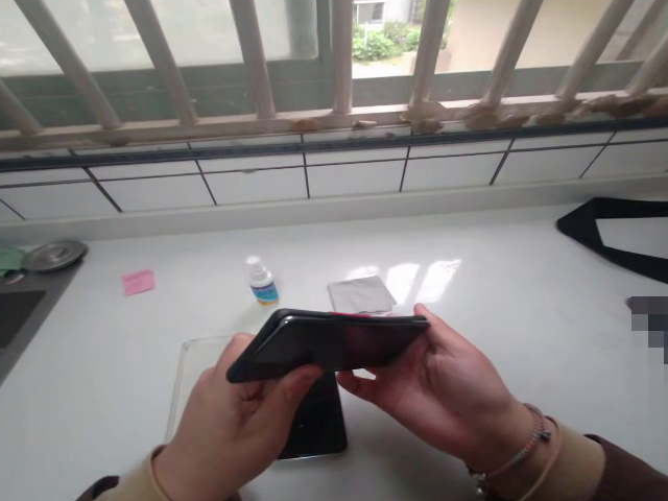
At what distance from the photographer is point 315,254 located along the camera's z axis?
0.529m

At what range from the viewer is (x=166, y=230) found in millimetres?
528

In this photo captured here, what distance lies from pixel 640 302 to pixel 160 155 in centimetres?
65.6

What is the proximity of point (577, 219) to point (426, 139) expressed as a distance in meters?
0.295

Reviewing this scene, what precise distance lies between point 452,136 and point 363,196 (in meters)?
0.170

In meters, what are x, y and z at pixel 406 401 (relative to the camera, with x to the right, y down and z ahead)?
(0.059, 0.166, 0.289)

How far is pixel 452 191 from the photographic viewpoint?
0.553 m

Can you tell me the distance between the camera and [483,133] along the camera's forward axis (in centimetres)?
46.6

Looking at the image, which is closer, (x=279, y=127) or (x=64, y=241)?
(x=279, y=127)

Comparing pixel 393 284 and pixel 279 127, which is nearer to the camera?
pixel 279 127

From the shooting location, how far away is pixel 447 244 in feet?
1.748

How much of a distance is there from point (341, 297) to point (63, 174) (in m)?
0.446

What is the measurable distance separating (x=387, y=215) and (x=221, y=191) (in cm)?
27.2

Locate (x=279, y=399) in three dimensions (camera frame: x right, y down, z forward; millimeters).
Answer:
(-37, 131, 228)

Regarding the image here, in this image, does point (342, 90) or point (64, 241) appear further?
point (64, 241)

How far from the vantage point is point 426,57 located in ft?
1.238

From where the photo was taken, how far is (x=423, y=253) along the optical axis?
519 mm

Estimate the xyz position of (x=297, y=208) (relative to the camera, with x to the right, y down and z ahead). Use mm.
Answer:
(-61, -92, 538)

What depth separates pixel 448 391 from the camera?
0.887ft

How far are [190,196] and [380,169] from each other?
0.298 meters

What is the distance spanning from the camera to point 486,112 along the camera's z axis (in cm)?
43.9
